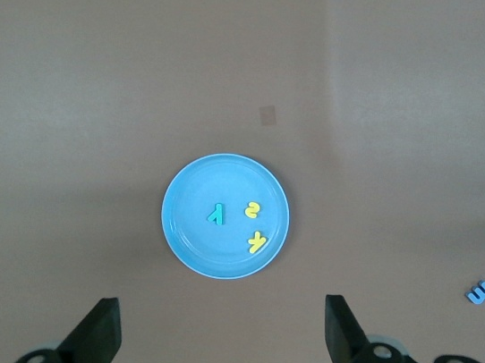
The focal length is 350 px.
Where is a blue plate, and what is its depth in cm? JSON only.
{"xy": [224, 207], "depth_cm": 55.4}
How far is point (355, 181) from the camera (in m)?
0.545
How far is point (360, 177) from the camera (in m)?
0.544
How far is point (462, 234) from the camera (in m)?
0.544
